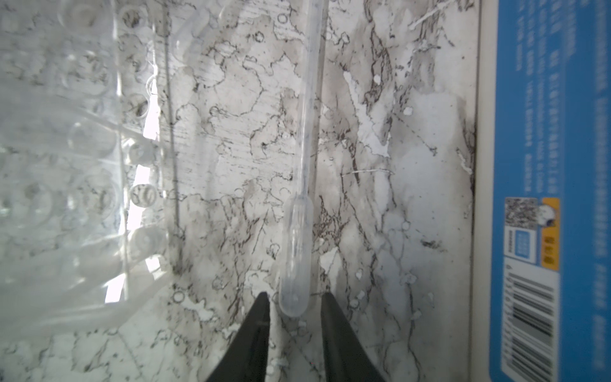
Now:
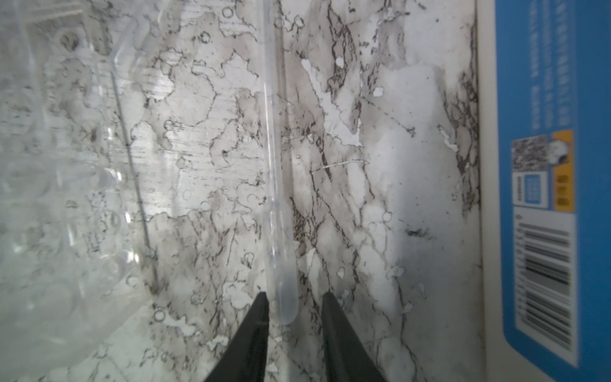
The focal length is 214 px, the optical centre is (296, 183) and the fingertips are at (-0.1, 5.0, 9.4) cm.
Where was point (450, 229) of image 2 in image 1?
[460, 244]
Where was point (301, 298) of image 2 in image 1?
[318, 294]
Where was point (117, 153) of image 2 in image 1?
[161, 130]
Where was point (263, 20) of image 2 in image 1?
[314, 30]
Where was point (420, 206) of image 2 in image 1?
[436, 219]
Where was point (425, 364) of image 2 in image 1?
[428, 372]
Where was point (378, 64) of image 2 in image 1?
[410, 86]
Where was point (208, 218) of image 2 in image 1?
[240, 205]
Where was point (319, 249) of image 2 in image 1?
[341, 249]
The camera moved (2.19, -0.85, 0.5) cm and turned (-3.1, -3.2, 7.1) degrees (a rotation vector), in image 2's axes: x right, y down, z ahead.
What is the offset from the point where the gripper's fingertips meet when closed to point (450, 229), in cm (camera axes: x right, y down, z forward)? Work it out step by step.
Match in image 1: (460, 244)
Lens distortion: small
With the camera's turn undone = (460, 244) rotated by (3.1, 3.2, -7.1) degrees = (484, 212)
Disparity in x = 484 - 450 = 34 px
Pixels from centre = 484 - 296 = 188 px
Depth = (focal length * move right - pixels from centre * move ahead) / disparity = (214 * 2.19 - 188 * 0.5) / 34 = (468.66 - 94) / 34 = 374.66 / 34 = 11.0 cm
Right of the camera: about 8.0 cm
Down from the camera: about 2.2 cm
From the fingertips = (right, down, depth) - fingertips = (8.0, 2.2, 11.0) - (-0.1, 5.0, 9.4) = (8.1, -2.8, 1.6) cm
Between the fingers? no
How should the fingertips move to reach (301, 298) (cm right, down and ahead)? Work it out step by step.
Match in image 1: (318, 294)
Lens distortion: small
With the camera's turn undone = (318, 294) rotated by (3.1, 3.2, -7.1) degrees = (342, 276)
Disparity in x = 342 - 301 = 41 px
Pixels from centre = 342 - 296 = 46 px
Depth = (focal length * move right - pixels from centre * move ahead) / disparity = (214 * 2.19 - 46 * 0.5) / 41 = (468.66 - 23) / 41 = 445.66 / 41 = 10.9 cm
Right of the camera: about 0.3 cm
Down from the camera: about 5.5 cm
From the fingertips = (right, down, depth) - fingertips = (0.3, 5.5, 10.9) - (-0.1, 5.0, 9.4) = (0.4, 0.5, 1.5) cm
Between the fingers? maybe
